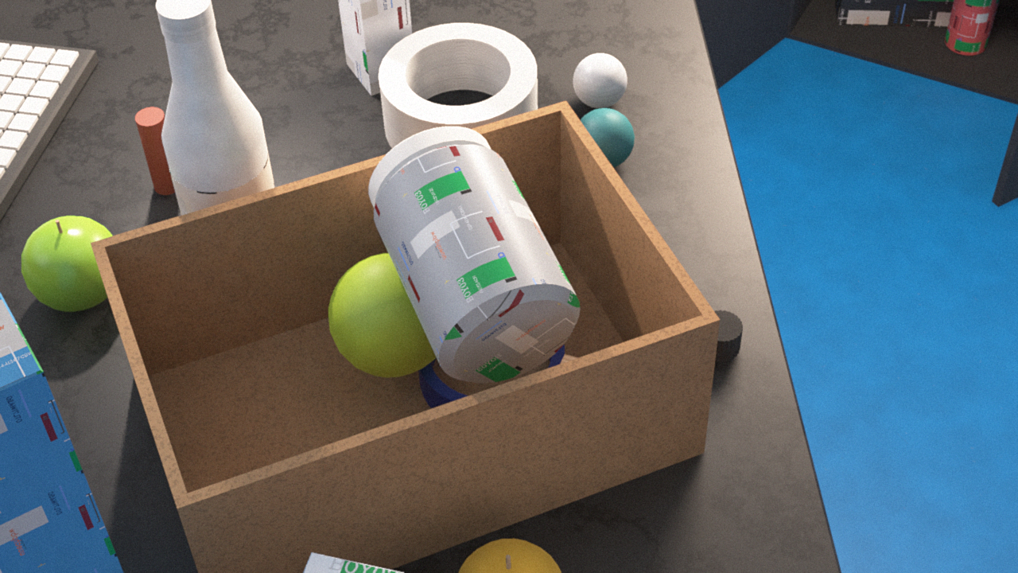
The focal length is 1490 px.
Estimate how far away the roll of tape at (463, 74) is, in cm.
108.2
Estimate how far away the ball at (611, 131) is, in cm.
103.8
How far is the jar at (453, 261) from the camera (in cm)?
81.6
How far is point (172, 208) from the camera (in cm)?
104.7
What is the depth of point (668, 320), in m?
0.859
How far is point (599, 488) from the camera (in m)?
0.872
